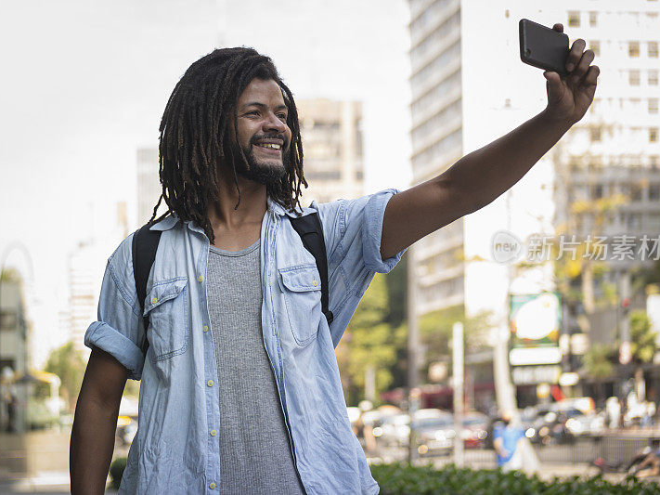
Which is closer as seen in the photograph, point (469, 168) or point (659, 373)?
point (469, 168)

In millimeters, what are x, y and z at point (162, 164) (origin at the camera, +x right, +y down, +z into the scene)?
(-370, -183, 2142)

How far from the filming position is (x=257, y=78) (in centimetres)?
205

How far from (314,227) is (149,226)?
363 millimetres

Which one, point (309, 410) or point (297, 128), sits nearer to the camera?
point (309, 410)

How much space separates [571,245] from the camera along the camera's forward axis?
598 centimetres

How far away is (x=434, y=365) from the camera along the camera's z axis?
61.4 meters

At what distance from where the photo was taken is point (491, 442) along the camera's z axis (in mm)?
24916

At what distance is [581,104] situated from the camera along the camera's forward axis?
1667mm

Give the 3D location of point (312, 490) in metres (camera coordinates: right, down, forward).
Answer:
(-0.03, 0.44, 1.76)

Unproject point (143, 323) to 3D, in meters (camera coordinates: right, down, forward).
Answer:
(-0.39, 0.16, 2.00)

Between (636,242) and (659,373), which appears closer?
(636,242)

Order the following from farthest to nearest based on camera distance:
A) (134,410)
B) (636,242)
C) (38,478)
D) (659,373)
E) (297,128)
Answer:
(134,410) → (38,478) → (659,373) → (636,242) → (297,128)

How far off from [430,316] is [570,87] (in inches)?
2609

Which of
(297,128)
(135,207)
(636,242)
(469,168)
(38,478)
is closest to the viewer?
(469,168)

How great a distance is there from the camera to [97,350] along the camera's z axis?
201cm

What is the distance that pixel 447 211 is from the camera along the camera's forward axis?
1.80 meters

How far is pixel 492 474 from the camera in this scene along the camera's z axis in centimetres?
598

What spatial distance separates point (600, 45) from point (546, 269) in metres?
6.28

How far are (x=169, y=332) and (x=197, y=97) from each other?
517 mm

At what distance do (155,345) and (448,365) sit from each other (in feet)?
206

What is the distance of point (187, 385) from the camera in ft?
6.04

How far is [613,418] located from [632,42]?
24.2 feet
